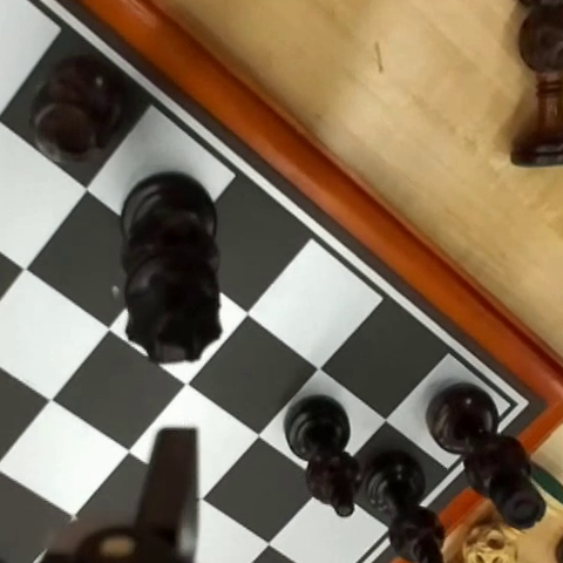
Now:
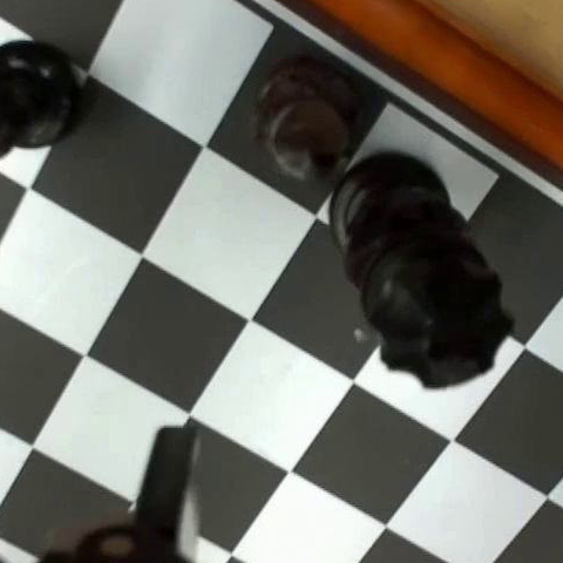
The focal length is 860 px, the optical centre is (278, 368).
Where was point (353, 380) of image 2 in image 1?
[109, 328]
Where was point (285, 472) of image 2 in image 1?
[47, 400]
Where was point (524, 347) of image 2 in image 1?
[247, 314]
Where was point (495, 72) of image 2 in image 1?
[237, 93]
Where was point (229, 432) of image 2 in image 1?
[1, 362]
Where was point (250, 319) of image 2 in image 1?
[25, 268]
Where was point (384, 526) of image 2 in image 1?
[127, 451]
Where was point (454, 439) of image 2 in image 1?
[188, 383]
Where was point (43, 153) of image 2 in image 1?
out of view
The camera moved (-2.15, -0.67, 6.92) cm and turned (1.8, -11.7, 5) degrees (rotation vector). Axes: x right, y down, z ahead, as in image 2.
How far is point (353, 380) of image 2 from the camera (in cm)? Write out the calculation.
Same point in image 1: (109, 328)
Lens distortion: small
Corrected for the turn = (109, 328) rotated by (-1.8, 11.7, -5) degrees = (285, 363)
Shift in x = 285 - 353 = -68 px
Pixels from centre = 285 - 278 = 7 px
Depth = (focal length * move right - pixels from centre * move ahead) / shift = (860 * (-2.15) - 7 * 6.92) / (-68) = (-1849 - 48.44) / (-68) = -1897.44 / (-68) = 27.9 cm
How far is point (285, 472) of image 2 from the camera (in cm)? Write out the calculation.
Same point in image 1: (47, 400)
Lens distortion: small
Corrected for the turn = (47, 400) rotated by (-1.8, 11.7, -5) degrees = (232, 438)
Shift in x = 232 - 285 = -53 px
Pixels from centre = 232 - 278 = -46 px
Depth = (focal length * move right - pixels from centre * move ahead) / shift = (860 * (-2.15) - (-46) * 6.92) / (-53) = (-1849 - (-318.32)) / (-53) = -1530.68 / (-53) = 28.9 cm
